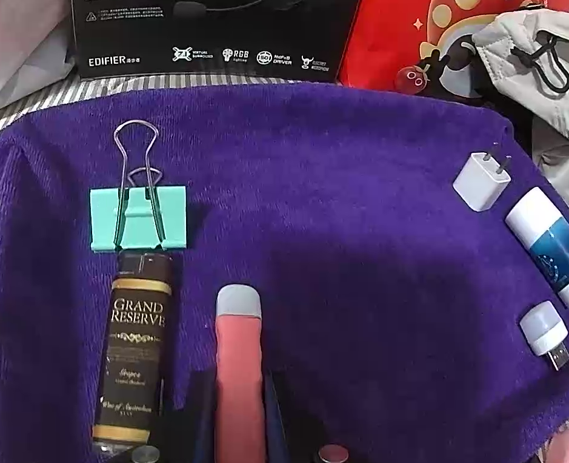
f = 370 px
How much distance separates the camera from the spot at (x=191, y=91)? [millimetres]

Close to 182 millimetres.

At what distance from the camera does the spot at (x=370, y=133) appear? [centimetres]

I'd say 23.3 centimetres.

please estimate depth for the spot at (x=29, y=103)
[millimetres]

That's 217 millimetres.

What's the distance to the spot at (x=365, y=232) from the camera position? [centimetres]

18.5 centimetres.

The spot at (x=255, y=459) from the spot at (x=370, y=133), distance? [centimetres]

Approximately 20.1 centimetres.

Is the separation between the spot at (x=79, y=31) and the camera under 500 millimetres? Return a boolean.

true

